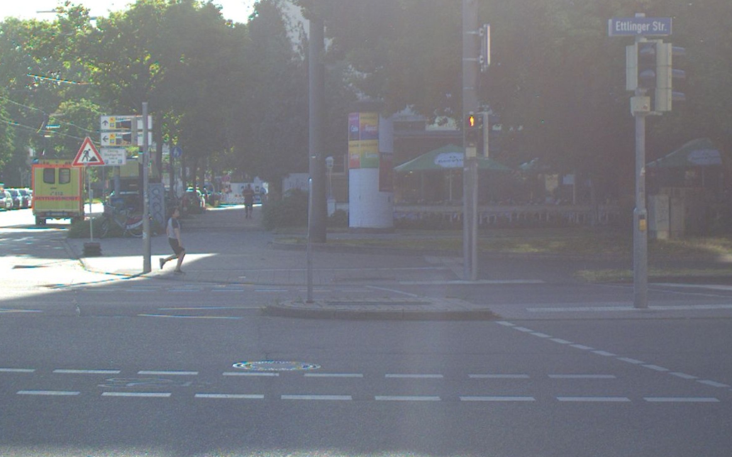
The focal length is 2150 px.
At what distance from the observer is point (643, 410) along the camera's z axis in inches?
626

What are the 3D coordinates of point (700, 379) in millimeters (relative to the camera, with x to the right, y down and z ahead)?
(2817, 1262, 18284)

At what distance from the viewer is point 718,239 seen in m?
48.5

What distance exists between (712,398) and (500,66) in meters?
25.6

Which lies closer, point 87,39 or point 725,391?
point 725,391

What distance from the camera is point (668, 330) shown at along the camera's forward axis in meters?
22.9

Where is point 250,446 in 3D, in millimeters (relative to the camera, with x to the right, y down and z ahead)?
(-717, 1347, 13387)

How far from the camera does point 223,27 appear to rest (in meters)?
77.8

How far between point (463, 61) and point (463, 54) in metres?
0.29

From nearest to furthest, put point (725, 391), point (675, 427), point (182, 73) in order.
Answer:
point (675, 427) → point (725, 391) → point (182, 73)

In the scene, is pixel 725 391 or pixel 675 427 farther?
pixel 725 391

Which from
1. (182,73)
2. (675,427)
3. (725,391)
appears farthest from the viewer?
(182,73)

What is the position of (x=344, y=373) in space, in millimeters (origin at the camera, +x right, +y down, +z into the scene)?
(-180, 1240, 18591)

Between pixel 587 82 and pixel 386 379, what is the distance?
3068 centimetres

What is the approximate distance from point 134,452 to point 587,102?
36.7 meters

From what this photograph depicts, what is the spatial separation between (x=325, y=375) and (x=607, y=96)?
1197 inches

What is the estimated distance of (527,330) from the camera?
23.0 meters

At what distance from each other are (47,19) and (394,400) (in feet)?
211

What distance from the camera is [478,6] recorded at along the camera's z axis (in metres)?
45.5

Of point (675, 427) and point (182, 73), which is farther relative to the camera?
point (182, 73)

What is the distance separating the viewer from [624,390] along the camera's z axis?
17343 millimetres

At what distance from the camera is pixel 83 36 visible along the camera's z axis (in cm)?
7850

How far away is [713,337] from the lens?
22104 mm
